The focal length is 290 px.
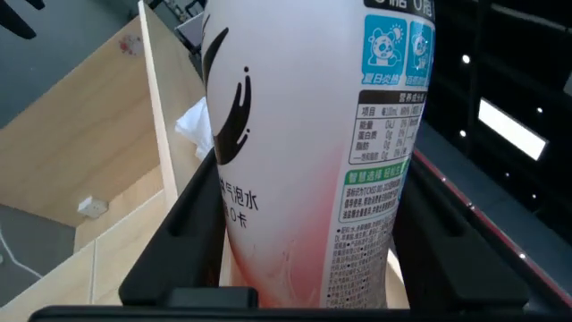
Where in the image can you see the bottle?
(308, 133)

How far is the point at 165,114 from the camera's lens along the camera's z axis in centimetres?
49.3

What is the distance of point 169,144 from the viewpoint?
44.0cm

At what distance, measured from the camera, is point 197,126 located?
44.5cm

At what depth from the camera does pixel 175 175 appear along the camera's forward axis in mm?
394
